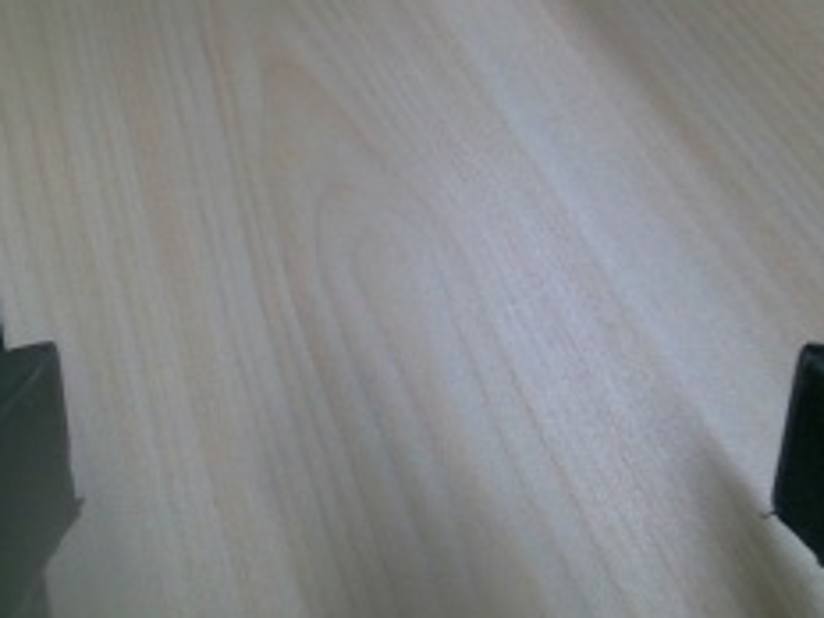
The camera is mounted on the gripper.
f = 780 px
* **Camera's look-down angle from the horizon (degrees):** 63
